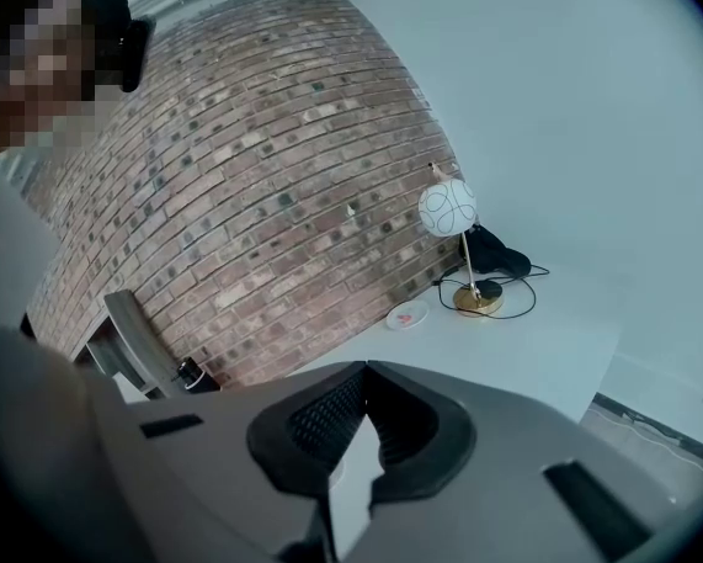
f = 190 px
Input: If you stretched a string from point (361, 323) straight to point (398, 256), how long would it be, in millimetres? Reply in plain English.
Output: Taking depth into account, point (361, 323) and point (398, 256) are 279mm apart.
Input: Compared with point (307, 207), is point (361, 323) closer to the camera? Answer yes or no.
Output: no
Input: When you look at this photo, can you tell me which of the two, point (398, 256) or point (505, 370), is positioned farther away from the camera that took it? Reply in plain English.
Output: Of point (398, 256) and point (505, 370), the one with the larger depth is point (398, 256).
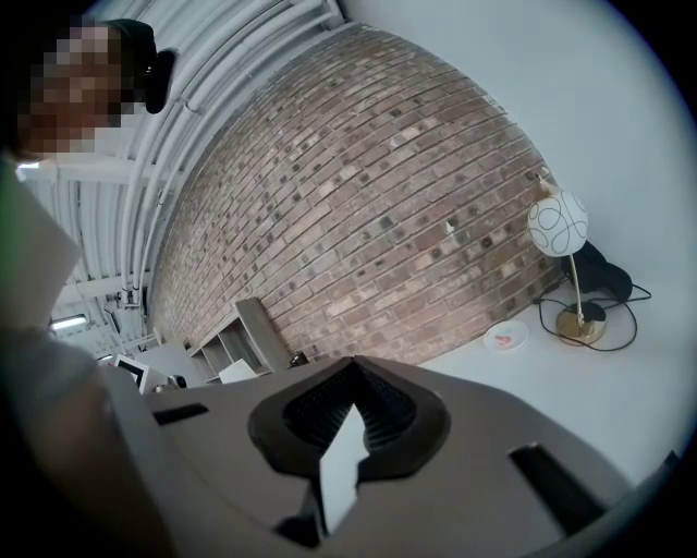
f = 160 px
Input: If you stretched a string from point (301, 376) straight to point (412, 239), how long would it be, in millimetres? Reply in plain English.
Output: Taking depth into account, point (301, 376) and point (412, 239) are 531mm apart.
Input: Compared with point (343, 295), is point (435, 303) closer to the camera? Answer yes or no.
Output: yes
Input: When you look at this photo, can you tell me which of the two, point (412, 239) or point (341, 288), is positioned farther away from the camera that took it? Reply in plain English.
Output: Of point (412, 239) and point (341, 288), the one with the larger depth is point (341, 288).
